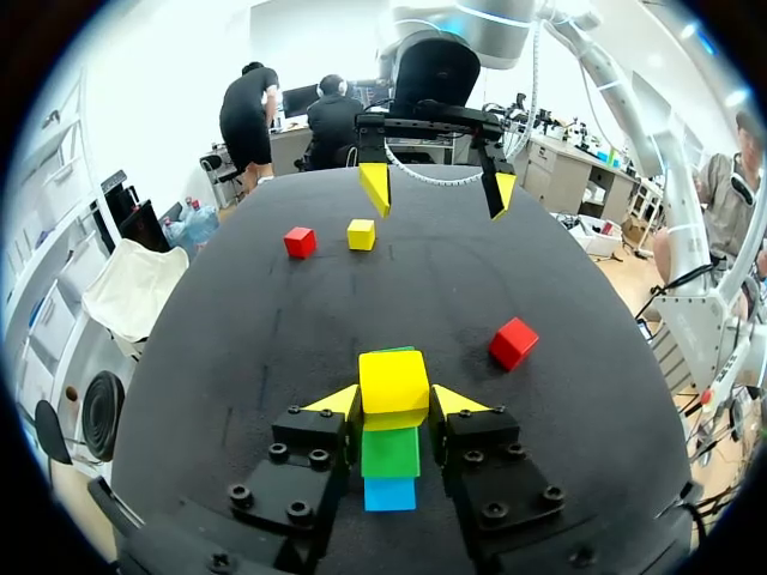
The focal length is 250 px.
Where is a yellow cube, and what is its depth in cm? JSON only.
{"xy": [361, 232], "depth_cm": 31.6}
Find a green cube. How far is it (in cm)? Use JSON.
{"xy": [390, 452], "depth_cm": 11.3}
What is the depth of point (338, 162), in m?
1.615
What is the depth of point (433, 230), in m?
0.371
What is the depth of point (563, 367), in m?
0.204
